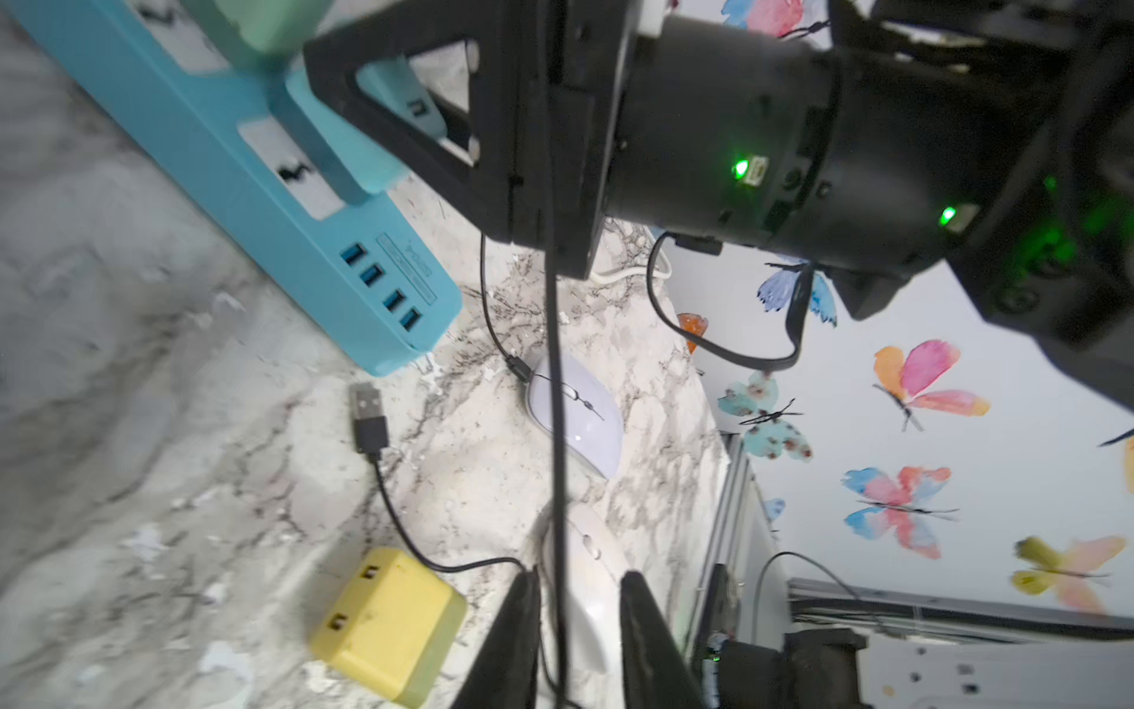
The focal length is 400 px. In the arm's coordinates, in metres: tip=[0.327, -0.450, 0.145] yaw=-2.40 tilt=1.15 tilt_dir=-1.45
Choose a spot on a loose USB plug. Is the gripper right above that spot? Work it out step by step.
Loose USB plug: at (367, 412)
Going straight down, the gripper lands at: (337, 562)
Error right in the image ≈ 0.000 m
Error up in the image ≈ 0.059 m
Image right, in the arm's axes = (cos(yaw), sin(yaw)) = (cos(-2.40), sin(-2.40)) = (-0.737, -0.675)
Image up, in the arm's axes = (-sin(yaw), cos(yaw)) = (0.675, -0.737)
Move = error right × image right + error up × image up = 0.000 × (-0.737, -0.675) + 0.059 × (0.675, -0.737) = (0.040, -0.043) m
Target = tip + move = (0.327, -0.450) + (0.040, -0.043) = (0.367, -0.493) m
Distance to move = √(0.040² + (-0.043)²) = 0.059 m
Lined up (within 0.02 m)? 0.059 ≥ 0.02, so no
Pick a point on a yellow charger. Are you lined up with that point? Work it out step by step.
Yellow charger: at (388, 618)
Going straight down, the gripper lands at: (337, 562)
Error right in the image ≈ 0.011 m
Error up in the image ≈ -0.019 m
Image right, in the arm's axes = (cos(yaw), sin(yaw)) = (cos(-2.40), sin(-2.40)) = (-0.737, -0.675)
Image up, in the arm's axes = (-sin(yaw), cos(yaw)) = (0.675, -0.737)
Move = error right × image right + error up × image up = 0.011 × (-0.737, -0.675) + (-0.019) × (0.675, -0.737) = (-0.021, 0.007) m
Target = tip + move = (0.327, -0.450) + (-0.021, 0.007) = (0.306, -0.443) m
Distance to move = √((-0.021)² + 0.007²) = 0.022 m
Lined up (within 0.02 m)? 0.022 ≥ 0.02, so no
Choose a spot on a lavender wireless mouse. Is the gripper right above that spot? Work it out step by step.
Lavender wireless mouse: at (577, 418)
Going straight down, the gripper lands at: (337, 562)
Error right in the image ≈ 0.131 m
Error up in the image ≈ 0.078 m
Image right, in the arm's axes = (cos(yaw), sin(yaw)) = (cos(-2.40), sin(-2.40)) = (-0.737, -0.675)
Image up, in the arm's axes = (-sin(yaw), cos(yaw)) = (0.675, -0.737)
Move = error right × image right + error up × image up = 0.131 × (-0.737, -0.675) + 0.078 × (0.675, -0.737) = (-0.044, -0.146) m
Target = tip + move = (0.327, -0.450) + (-0.044, -0.146) = (0.283, -0.596) m
Distance to move = √((-0.044)² + (-0.146)²) = 0.152 m
Lined up (within 0.02 m)? 0.152 ≥ 0.02, so no
